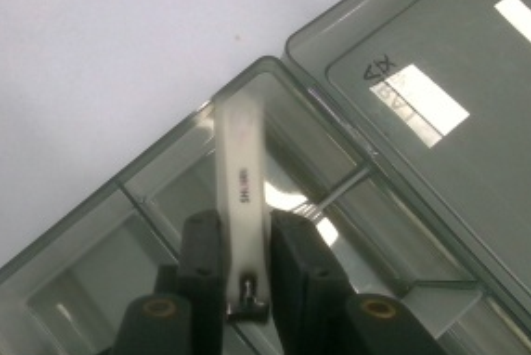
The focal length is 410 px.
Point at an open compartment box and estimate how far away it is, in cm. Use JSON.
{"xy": [93, 262], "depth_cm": 16.3}
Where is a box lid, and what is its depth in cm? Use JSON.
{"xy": [465, 132], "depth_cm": 16.2}
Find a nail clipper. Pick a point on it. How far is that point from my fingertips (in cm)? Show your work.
Where the fingertips would meet: at (239, 239), depth ≈ 11.2 cm
Nail clipper: at (242, 203), depth ≈ 8.5 cm
Forward = object depth - fingertip depth = 8.5 - 11.2 = -2.7 cm
Right of the fingertips ≈ -0.1 cm
Down from the fingertips ≈ -0.9 cm
Distance = √(forward² + right² + down²) = √((-2.7)² + (-0.1)² + (-0.9)²) = 2.8 cm
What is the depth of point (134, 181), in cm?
14.9
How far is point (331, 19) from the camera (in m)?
0.152
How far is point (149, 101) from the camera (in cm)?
17.4
